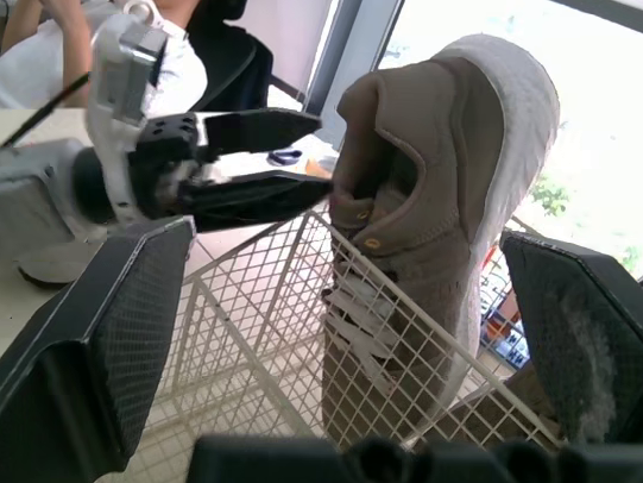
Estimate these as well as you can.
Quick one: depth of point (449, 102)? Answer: About 0.223 meters.
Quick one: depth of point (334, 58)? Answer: About 1.125 meters.
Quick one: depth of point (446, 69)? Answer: About 0.233 meters.
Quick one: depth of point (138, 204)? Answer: About 0.252 meters.
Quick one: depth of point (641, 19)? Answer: About 0.847 meters.
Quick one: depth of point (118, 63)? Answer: About 0.216 meters.
